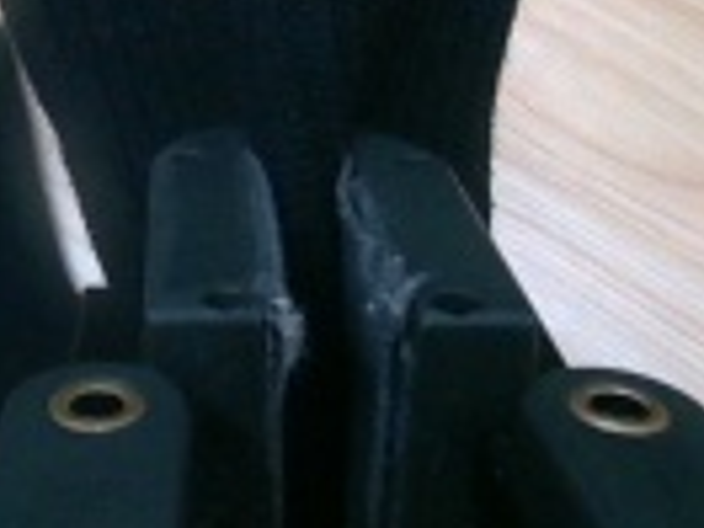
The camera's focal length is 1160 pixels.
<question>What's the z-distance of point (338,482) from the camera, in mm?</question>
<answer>94 millimeters</answer>
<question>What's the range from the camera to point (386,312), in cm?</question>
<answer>8 centimeters</answer>
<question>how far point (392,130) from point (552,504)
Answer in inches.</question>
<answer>2 inches</answer>
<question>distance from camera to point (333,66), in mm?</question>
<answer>105 millimeters</answer>
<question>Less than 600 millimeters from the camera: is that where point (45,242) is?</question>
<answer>yes</answer>
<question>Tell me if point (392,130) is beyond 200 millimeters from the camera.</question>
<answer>no</answer>
